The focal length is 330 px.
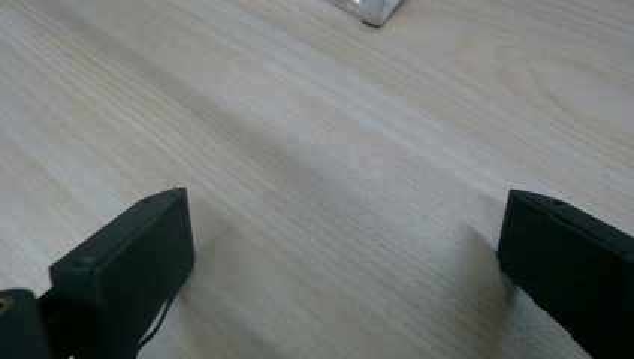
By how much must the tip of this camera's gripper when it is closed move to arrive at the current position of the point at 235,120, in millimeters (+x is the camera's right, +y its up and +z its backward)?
(-39, 28, -8)

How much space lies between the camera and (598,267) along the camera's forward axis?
0.199ft

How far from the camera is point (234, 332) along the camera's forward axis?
88 millimetres

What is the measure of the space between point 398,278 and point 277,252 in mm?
37

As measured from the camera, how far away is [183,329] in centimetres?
8.8

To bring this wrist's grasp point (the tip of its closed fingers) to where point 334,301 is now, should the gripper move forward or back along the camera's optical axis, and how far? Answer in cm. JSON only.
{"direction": "back", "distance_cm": 2.1}

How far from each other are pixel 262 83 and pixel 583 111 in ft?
0.409

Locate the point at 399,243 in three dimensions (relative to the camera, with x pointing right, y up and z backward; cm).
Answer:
(2.6, -2.0, -10.0)

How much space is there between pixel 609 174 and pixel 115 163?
17.0cm

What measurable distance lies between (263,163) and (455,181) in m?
0.065

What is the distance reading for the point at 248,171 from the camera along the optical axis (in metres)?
0.111

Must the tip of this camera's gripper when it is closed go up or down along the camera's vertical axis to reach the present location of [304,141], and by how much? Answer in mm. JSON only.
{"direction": "up", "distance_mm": 20}

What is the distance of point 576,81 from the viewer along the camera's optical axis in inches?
5.13

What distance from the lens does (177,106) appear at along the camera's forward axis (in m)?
0.124

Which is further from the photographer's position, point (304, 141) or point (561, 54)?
point (561, 54)

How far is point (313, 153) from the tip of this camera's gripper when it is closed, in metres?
0.019

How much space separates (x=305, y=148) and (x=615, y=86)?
0.127 metres

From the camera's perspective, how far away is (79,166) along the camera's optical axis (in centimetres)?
11.2

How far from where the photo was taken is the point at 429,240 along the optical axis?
0.100 metres

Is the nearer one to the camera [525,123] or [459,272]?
[459,272]

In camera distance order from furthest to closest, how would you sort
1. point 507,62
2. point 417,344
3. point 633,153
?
point 507,62 → point 633,153 → point 417,344

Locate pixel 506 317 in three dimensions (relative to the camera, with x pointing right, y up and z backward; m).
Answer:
(0.053, -0.039, -0.090)

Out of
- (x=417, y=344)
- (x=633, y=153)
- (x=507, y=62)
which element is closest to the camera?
(x=417, y=344)

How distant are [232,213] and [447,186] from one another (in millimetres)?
71

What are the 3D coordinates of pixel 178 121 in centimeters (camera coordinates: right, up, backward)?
(-5.1, 2.1, -12.0)

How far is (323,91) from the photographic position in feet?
0.417

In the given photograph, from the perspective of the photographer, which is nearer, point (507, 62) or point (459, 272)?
point (459, 272)
